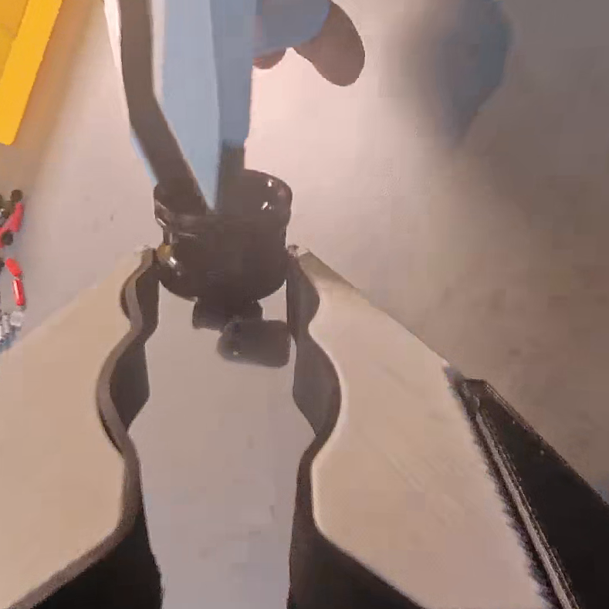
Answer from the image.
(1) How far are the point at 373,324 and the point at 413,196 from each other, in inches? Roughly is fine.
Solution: 3 inches.
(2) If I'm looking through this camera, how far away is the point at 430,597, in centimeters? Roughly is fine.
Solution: 7 centimeters.
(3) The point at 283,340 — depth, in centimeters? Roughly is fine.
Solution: 14 centimeters.
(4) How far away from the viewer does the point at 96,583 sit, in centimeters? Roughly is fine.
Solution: 6 centimeters.
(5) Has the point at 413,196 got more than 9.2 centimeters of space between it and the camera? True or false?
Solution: True.
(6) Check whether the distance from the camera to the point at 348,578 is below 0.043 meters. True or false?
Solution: False.
